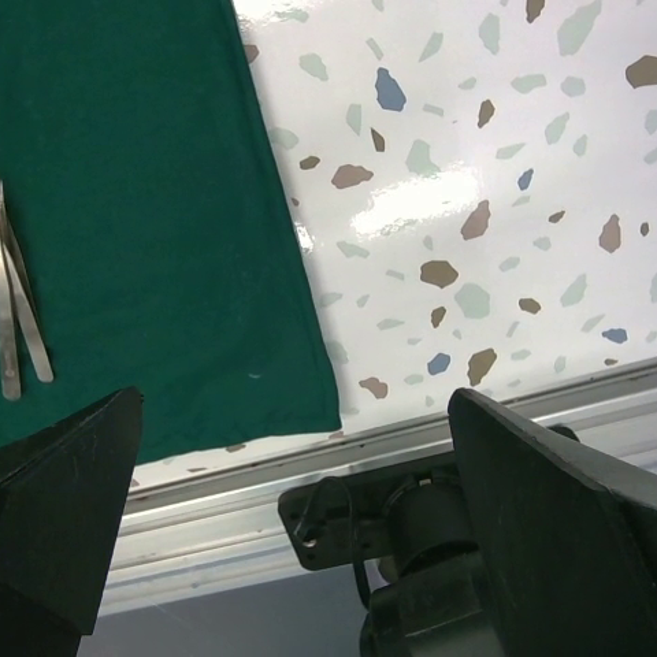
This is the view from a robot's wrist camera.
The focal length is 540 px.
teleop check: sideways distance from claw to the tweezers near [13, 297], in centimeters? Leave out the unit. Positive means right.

-16.0

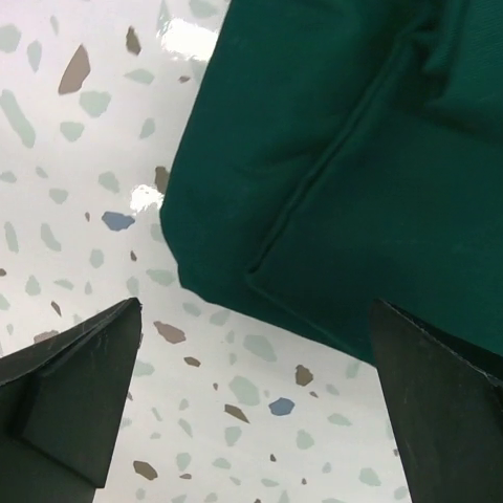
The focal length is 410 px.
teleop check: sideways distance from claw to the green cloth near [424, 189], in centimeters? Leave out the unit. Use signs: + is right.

+6.7

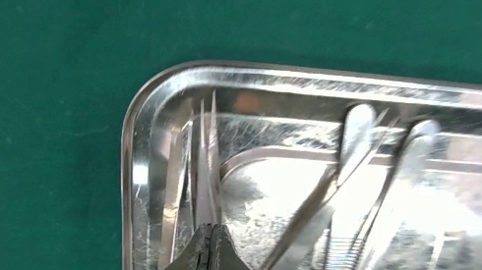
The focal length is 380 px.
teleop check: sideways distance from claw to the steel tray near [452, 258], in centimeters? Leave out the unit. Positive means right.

+11.4

